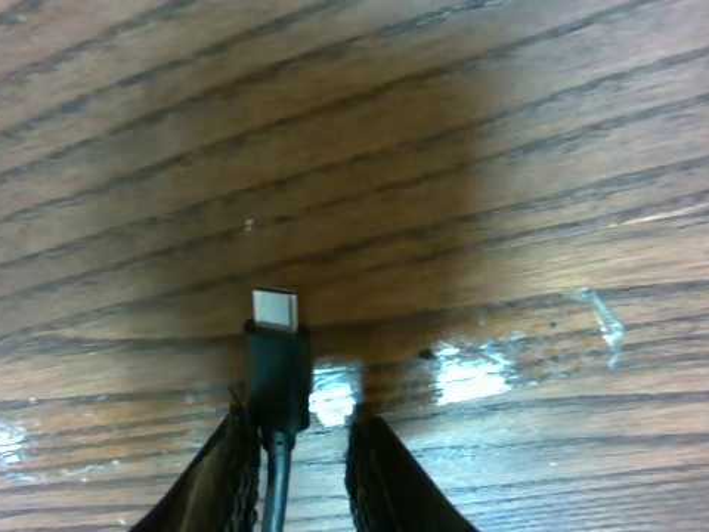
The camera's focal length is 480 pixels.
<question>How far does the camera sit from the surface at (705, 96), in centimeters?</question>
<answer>7.6 centimeters.</answer>
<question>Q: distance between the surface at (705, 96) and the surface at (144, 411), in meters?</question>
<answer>0.113 meters.</answer>
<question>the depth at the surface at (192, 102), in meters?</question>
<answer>0.075 meters.</answer>
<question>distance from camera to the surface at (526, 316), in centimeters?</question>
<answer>8.8 centimeters.</answer>
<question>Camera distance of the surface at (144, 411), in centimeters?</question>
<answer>9.6 centimeters.</answer>
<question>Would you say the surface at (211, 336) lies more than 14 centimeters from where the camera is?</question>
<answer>No.</answer>
